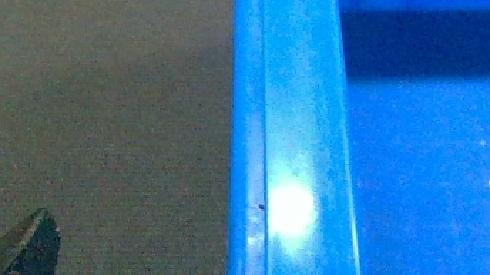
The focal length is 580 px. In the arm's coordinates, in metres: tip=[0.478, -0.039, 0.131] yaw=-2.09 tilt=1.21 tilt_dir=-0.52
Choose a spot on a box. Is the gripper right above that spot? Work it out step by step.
Box: pixel (469, 177)
Going straight down, the gripper lands at: (303, 234)
Offset right in the picture ≈ 0.093 m
Offset up in the picture ≈ 0.098 m
Picture right, in the arm's axes = (cos(yaw), sin(yaw)) = (cos(-2.09), sin(-2.09)) = (-0.496, -0.868)
Picture up, in the arm's axes = (-sin(yaw), cos(yaw)) = (0.868, -0.496)
Move = offset right × picture right + offset up × picture up = 0.093 × (-0.496, -0.868) + 0.098 × (0.868, -0.496) = (0.039, -0.129) m
Target = tip + move = (0.478, -0.039) + (0.039, -0.129) = (0.517, -0.168) m
Length of the move = √(0.039² + (-0.129)²) = 0.135 m
Lined up (within 0.02 m)? 0.135 ≥ 0.02, so no
